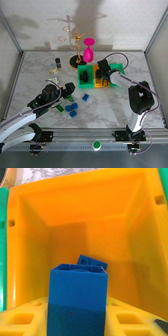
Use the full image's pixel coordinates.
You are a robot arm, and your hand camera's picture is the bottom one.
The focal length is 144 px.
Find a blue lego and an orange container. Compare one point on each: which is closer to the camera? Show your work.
Blue lego: at (78, 295), depth ≈ 7.4 cm
Orange container: at (67, 208), depth ≈ 14.6 cm
Comparison: 7.4 < 14.6
Closer to the camera: blue lego
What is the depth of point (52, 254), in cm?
18.1
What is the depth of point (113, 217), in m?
0.17
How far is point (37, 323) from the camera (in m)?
0.06
